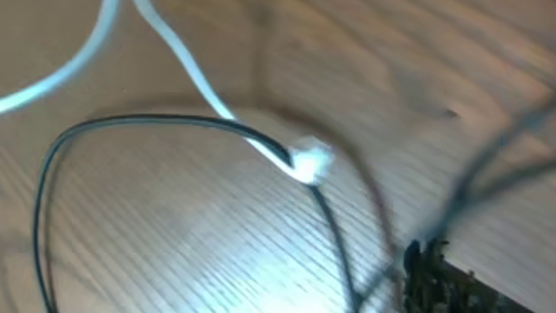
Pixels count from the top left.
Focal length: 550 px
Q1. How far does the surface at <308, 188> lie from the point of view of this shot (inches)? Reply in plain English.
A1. The camera is separated from the surface at <308, 188> by 10.4 inches.

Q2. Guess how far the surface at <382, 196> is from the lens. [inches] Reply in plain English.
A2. The distance between the lens and the surface at <382, 196> is 9.9 inches.

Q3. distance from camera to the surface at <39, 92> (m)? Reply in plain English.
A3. The surface at <39, 92> appears at a camera distance of 0.337 meters.

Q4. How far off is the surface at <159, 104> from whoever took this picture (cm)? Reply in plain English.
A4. The surface at <159, 104> has a depth from the camera of 29.8 centimeters.

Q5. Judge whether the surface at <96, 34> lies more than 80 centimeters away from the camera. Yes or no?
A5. no

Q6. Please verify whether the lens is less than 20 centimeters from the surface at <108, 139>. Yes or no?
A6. no

